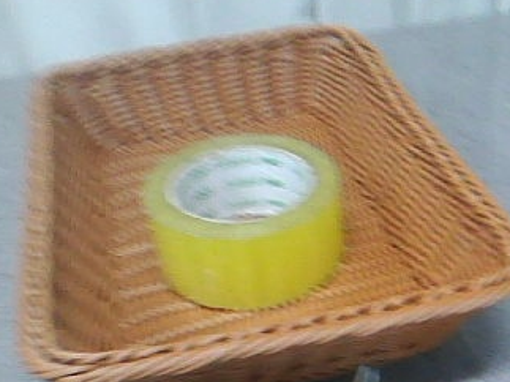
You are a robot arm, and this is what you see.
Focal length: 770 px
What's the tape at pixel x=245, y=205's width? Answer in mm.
103 mm.
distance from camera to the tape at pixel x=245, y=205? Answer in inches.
19.5 in.
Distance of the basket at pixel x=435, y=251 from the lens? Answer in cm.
43.9 cm.
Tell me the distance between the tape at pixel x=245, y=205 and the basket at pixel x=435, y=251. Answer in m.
0.132 m.
